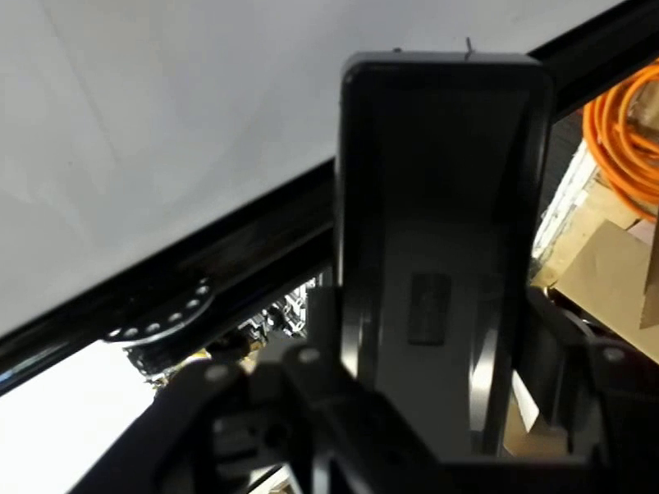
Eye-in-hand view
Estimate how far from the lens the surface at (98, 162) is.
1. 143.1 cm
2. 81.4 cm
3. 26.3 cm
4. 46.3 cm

3

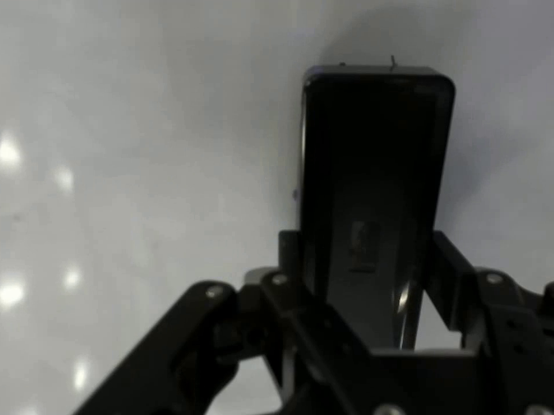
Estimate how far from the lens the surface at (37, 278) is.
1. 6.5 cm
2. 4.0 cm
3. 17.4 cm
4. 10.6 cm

3

